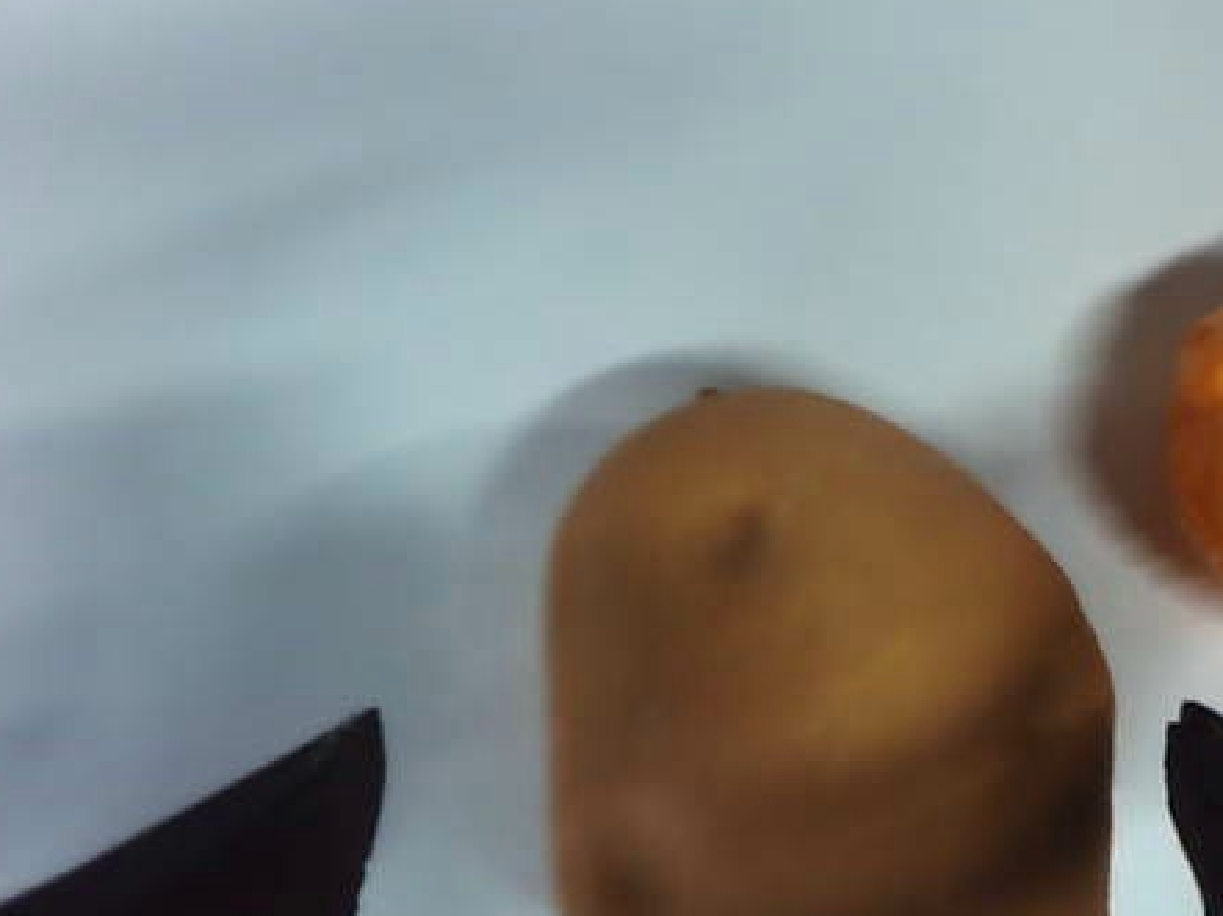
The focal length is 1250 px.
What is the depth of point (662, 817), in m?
0.129
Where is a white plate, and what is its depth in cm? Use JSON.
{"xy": [338, 170], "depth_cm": 18.0}
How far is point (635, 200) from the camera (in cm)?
18.6
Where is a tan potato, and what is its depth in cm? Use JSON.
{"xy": [831, 687], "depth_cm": 12.5}
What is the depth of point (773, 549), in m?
0.133
